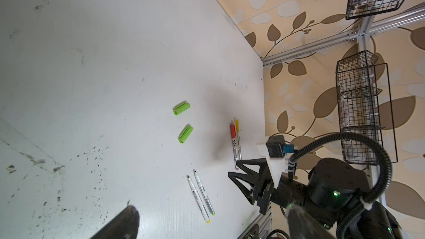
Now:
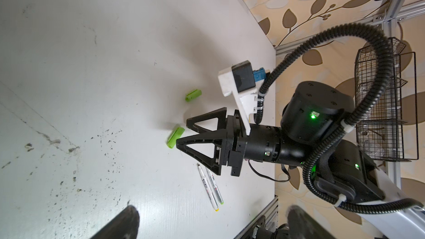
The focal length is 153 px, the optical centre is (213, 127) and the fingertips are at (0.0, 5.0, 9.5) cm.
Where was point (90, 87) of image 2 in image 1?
[77, 106]
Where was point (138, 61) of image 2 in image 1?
[126, 78]
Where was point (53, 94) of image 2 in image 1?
[38, 115]
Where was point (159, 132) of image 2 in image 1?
[148, 146]
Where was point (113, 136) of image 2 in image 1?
[99, 153]
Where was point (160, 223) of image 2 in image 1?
[149, 238]
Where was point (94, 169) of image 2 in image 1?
[80, 187]
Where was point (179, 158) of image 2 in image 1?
[168, 171]
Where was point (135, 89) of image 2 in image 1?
[123, 106]
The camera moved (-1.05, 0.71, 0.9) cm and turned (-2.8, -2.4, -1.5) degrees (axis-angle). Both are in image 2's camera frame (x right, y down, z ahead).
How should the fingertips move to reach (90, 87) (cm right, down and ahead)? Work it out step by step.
In image 1: (77, 106)
Lens distortion: small
Corrected for the turn = (77, 106) rotated by (2.8, 2.4, 1.5) degrees = (88, 96)
Disparity in y = 96 − 87 = 9 px, too small to triangulate
Depth by eye ≈ 18.3 cm
Right of the camera ≈ -14.8 cm
Down from the camera ≈ -4.4 cm
Offset = (right, down, depth) − fingertips = (-14.8, -4.4, 18.3) − (0.0, 5.0, 9.5) = (-14.8, -9.4, 8.8) cm
Would closing now pinch that exact spot? no
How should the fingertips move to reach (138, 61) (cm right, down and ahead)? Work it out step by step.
In image 1: (126, 78)
Lens distortion: small
Corrected for the turn = (126, 78) rotated by (2.8, 2.4, 1.5) degrees = (134, 69)
Disparity in y = 69 − 61 = 8 px, too small to triangulate
Depth by eye ≈ 22.8 cm
Right of the camera ≈ -11.3 cm
Down from the camera ≈ -9.2 cm
Offset = (right, down, depth) − fingertips = (-11.3, -9.2, 22.8) − (0.0, 5.0, 9.5) = (-11.3, -14.2, 13.3) cm
Would closing now pinch that exact spot? no
